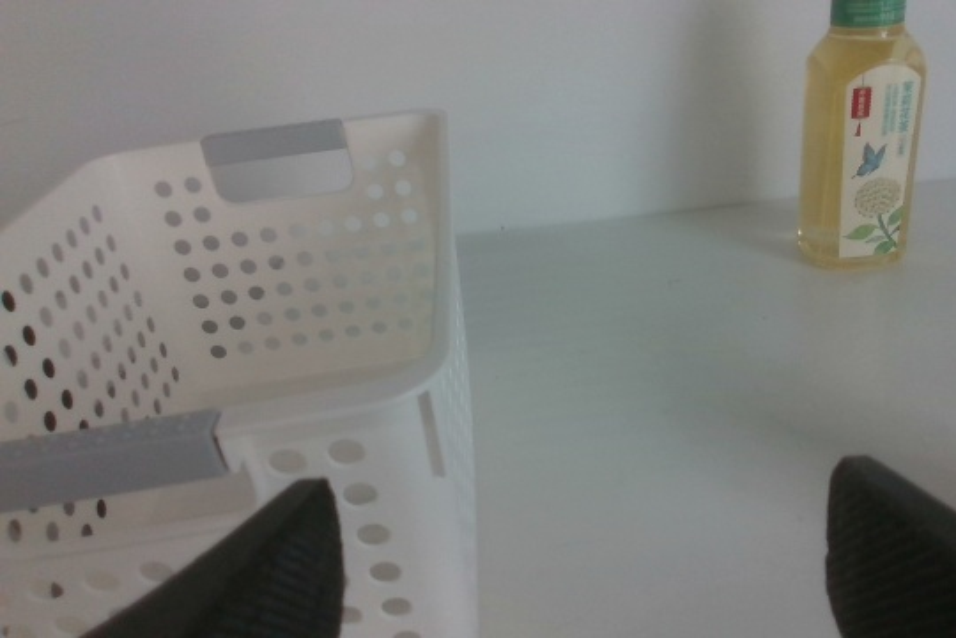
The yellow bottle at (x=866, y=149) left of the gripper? no
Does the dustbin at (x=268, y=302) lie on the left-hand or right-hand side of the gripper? left
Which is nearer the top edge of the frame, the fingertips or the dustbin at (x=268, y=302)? the dustbin at (x=268, y=302)
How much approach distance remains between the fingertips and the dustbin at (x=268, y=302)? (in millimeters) approximately 330 millimeters
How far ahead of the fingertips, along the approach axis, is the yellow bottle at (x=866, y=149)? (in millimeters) approximately 362 millimeters
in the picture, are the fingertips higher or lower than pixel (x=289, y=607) higher
